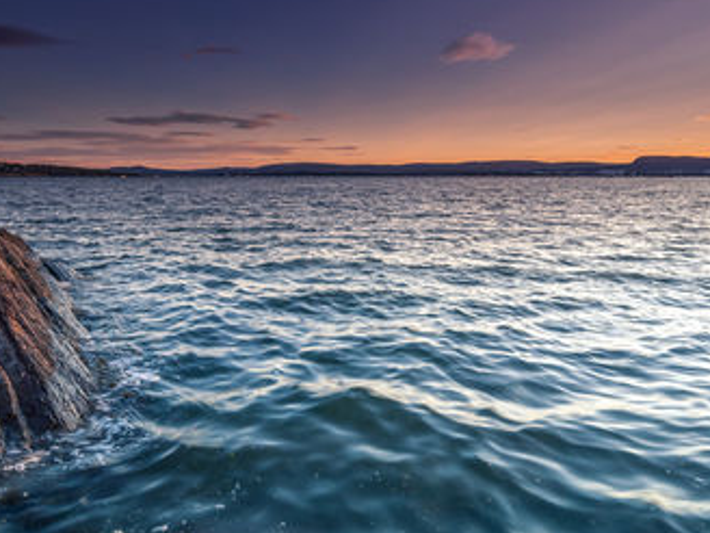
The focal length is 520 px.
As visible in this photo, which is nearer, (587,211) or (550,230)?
(550,230)

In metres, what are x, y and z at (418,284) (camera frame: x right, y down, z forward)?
(1.85, 0.57, 17.15)

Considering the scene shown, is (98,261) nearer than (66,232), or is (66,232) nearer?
(98,261)

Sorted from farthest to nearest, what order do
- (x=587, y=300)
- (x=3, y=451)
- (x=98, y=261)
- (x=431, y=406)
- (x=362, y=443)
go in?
(x=98, y=261) > (x=587, y=300) > (x=431, y=406) > (x=362, y=443) > (x=3, y=451)

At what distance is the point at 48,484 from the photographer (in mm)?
5053

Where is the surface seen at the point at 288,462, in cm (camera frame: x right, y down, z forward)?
(-83, 234, 622)

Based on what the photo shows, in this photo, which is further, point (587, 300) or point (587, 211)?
point (587, 211)

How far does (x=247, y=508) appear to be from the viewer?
17.2ft

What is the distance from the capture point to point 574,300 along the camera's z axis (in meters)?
15.8

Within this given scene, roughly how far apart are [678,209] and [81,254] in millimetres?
61238

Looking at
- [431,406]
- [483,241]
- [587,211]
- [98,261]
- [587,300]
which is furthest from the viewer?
[587,211]

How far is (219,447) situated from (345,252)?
1766 centimetres

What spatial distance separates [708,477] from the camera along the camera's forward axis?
6692 millimetres

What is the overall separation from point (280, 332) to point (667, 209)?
200ft

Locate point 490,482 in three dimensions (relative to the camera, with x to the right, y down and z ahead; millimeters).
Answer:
(1397, 2345, 6116)

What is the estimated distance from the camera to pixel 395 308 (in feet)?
45.9

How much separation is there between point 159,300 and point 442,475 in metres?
10.3

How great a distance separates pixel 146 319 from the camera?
12.1m

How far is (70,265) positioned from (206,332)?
431 inches

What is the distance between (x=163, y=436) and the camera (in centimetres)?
652

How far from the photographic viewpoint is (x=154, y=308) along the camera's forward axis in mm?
13085

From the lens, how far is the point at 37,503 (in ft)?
15.6

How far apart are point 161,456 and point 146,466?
0.30m
